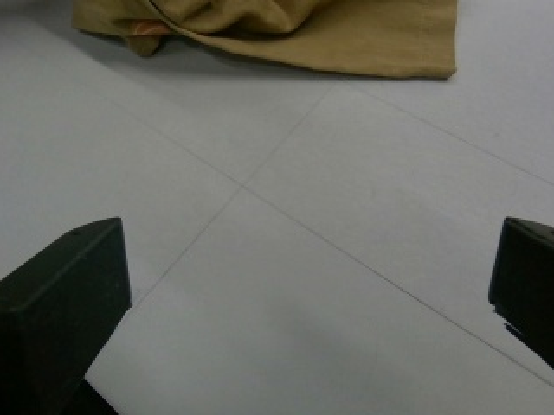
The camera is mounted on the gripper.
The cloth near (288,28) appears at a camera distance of 0.228 m.
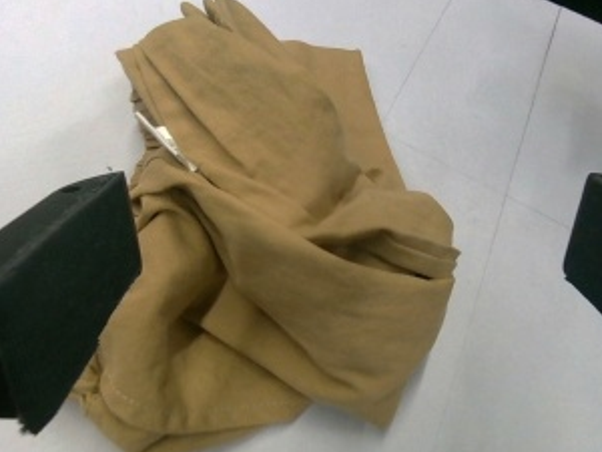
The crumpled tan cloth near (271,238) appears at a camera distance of 0.147 m.
